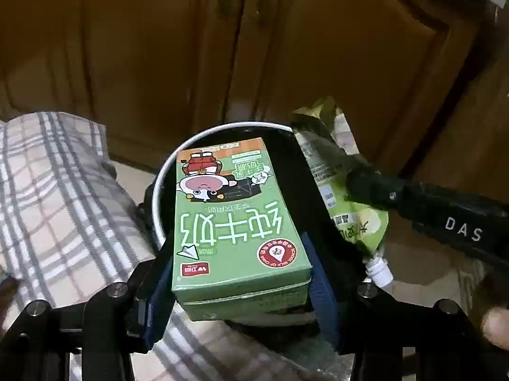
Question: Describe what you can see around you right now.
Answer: A green carton with a cartoon cow and Chinese writing is between my two dark gripper jaws, above a round dark container with a pale rim. A crumpled green pouch with a white spout is to the right, next to a black part marked DAS. There is plaid cloth on the left and brown panelled cabinetry behind.

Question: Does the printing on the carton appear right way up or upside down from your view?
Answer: The printing on the carton appears upside down.

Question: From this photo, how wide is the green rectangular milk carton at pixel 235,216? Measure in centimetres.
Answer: 4.3 cm

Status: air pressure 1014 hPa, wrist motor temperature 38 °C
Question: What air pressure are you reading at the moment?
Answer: 1014 hPa.

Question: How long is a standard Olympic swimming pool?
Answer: An Olympic swimming pool is 50 metres long.

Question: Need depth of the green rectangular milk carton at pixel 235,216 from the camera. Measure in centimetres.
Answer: 10.6 cm

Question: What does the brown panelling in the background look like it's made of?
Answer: Wood, by the look of it.

